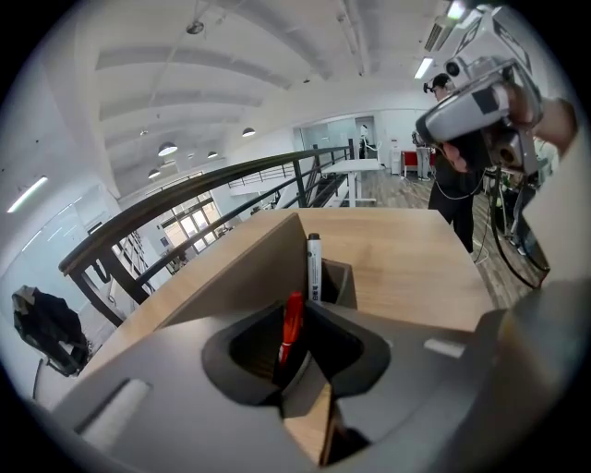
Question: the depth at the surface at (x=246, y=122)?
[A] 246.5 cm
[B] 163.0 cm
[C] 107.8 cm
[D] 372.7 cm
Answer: D

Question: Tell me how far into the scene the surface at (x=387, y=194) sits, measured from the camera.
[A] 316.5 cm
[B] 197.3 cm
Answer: B

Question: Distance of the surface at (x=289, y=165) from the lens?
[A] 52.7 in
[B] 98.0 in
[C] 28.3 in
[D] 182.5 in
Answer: D

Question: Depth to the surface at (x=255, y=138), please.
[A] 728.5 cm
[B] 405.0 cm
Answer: B

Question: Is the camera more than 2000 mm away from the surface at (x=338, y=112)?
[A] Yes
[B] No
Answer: A

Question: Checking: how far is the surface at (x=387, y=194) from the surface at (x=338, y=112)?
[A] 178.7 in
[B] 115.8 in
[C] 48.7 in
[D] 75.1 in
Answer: B

